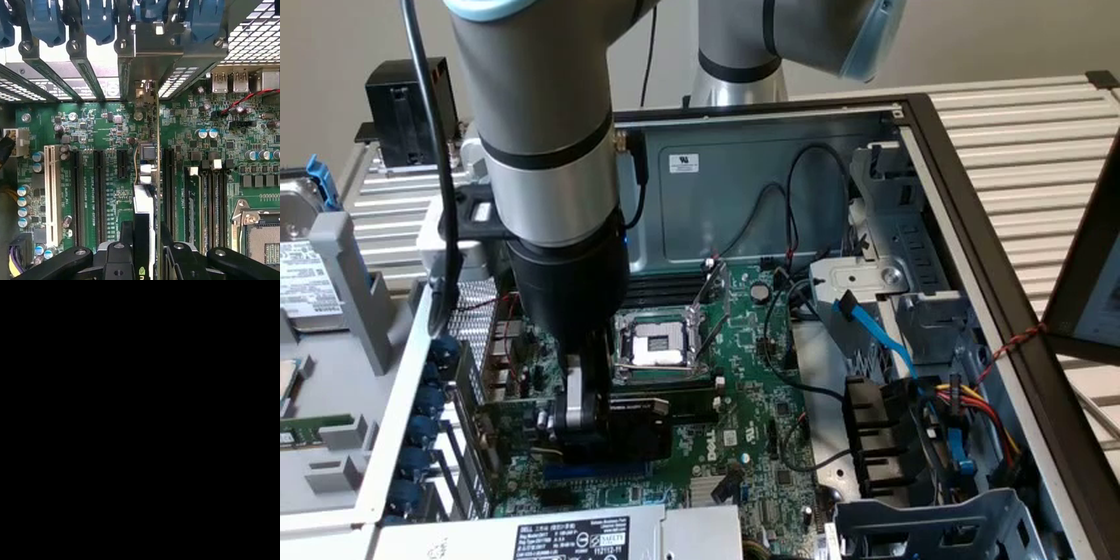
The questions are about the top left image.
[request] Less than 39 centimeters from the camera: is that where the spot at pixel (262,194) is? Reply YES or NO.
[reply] YES
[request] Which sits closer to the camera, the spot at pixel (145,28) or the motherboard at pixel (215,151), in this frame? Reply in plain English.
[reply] Going with the spot at pixel (145,28).
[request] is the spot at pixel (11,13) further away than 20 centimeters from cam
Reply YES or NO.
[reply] NO
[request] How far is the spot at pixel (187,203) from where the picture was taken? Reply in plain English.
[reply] It's roughly 21.0 centimeters from the lens.
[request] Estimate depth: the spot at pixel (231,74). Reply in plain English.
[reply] It's 19.7 centimeters away.
